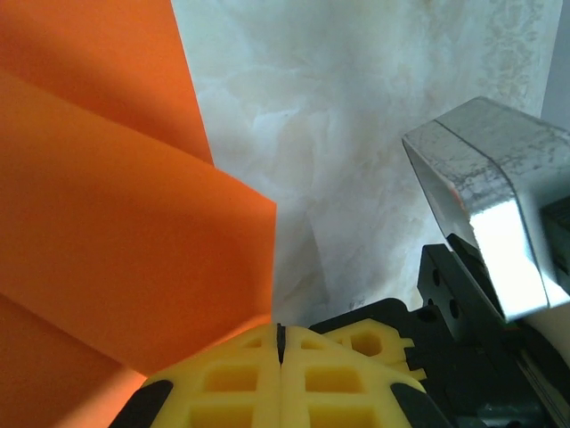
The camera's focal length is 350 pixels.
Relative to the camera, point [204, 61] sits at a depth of 9 centimeters.
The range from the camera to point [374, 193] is 17 centimeters.
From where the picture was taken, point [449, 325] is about 12 centimeters away.
